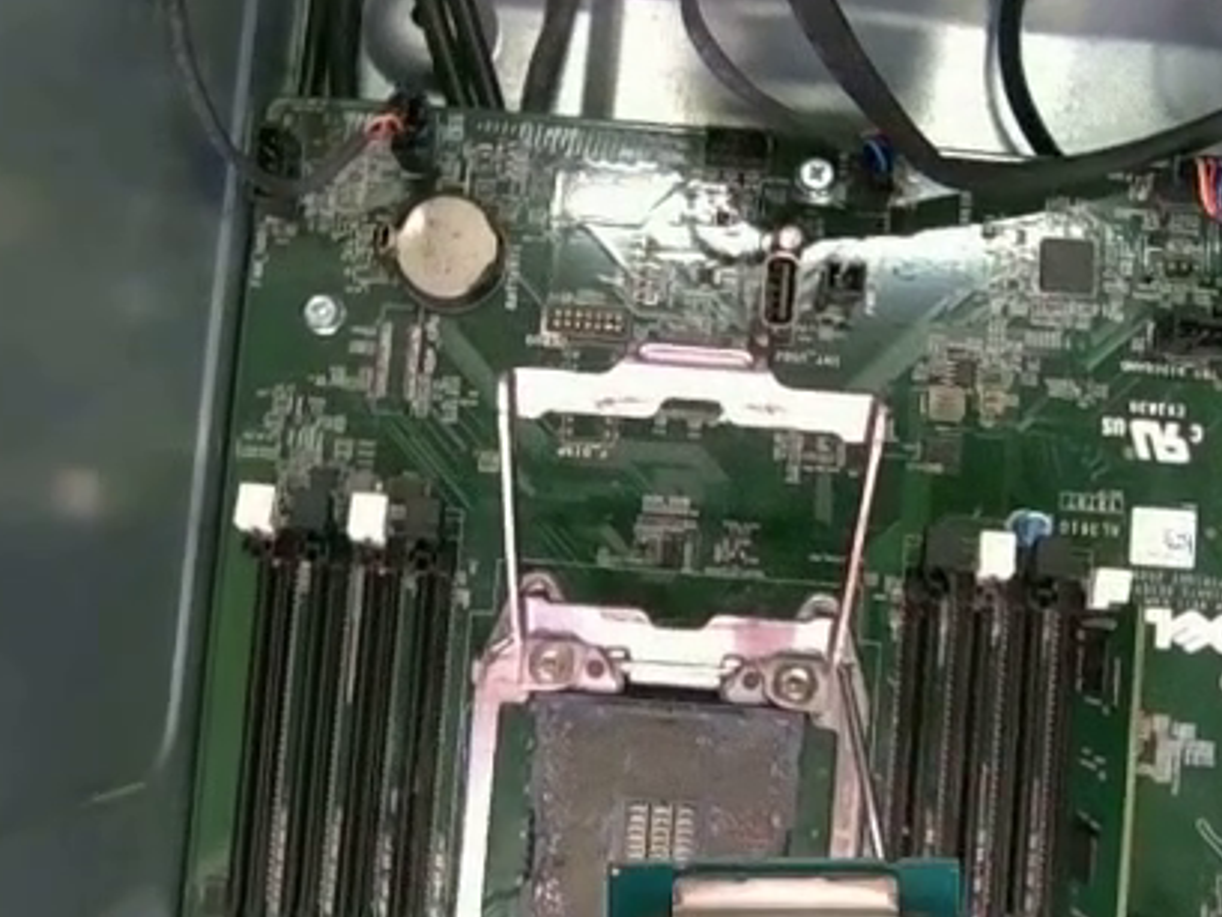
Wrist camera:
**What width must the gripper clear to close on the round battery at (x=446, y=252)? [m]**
Roughly 0.020 metres

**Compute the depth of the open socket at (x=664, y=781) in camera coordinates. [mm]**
Roughly 228 millimetres

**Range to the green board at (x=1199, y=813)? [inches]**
Roughly 9.2 inches

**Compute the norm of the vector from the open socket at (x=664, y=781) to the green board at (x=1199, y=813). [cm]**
Roughly 10.6 centimetres

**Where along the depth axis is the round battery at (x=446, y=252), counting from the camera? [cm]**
Roughly 23.0 centimetres

